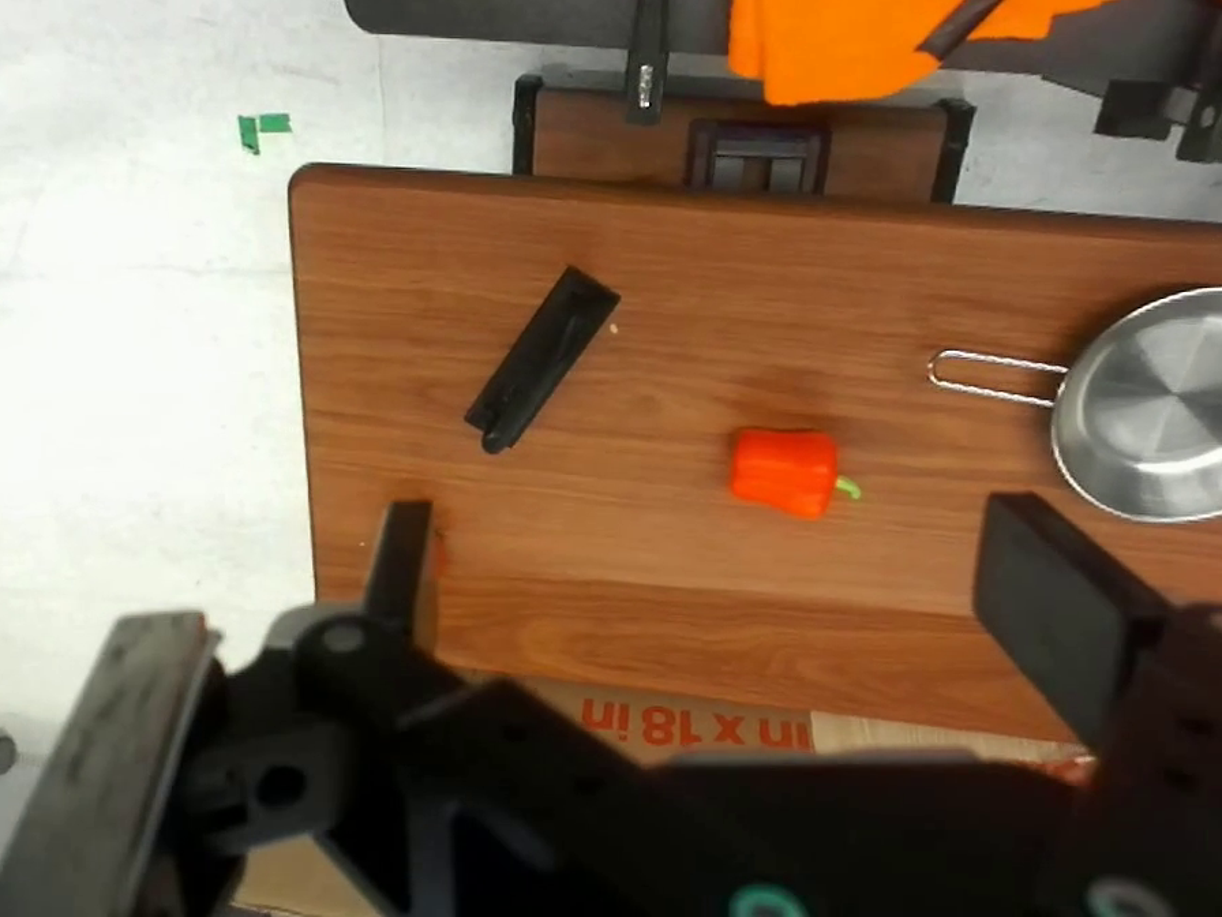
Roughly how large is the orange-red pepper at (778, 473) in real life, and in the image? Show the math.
Physical size: about 5.9 cm
Edge pixels: (733, 471), (842, 476)
Size in pixels = sqrt((842 - 733)^2 + (476 - 471)^2) = 109 px
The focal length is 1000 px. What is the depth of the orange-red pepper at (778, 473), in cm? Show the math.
Depth = focal length * physical size / size in pixels = 1000 * 5.9 / 109 = 54.1 cm
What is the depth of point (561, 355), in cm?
56.3
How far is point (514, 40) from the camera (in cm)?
51.7
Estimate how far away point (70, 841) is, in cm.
8.4
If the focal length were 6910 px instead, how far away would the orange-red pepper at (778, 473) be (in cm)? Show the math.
Depth = focal length * physical size / size in pixels = 6910 * 5.9 / 109 = 374.0 cm
